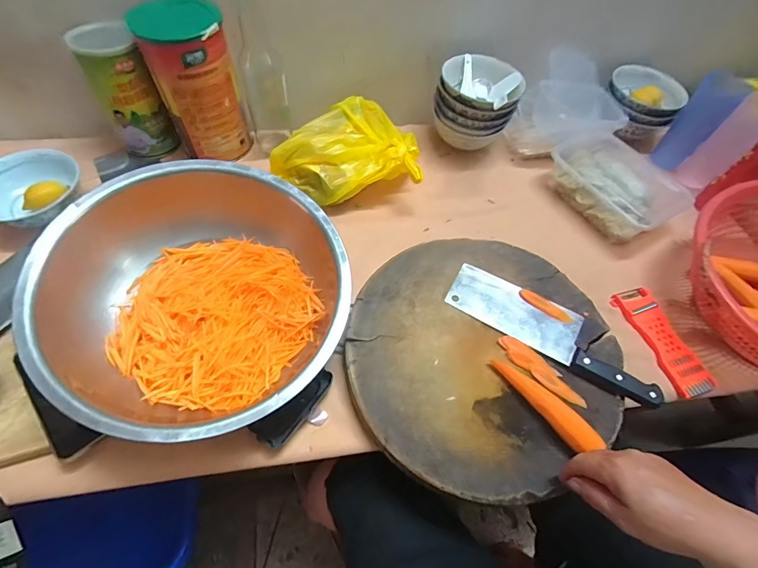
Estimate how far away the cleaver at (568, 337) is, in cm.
53.5
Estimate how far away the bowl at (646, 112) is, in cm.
78.5
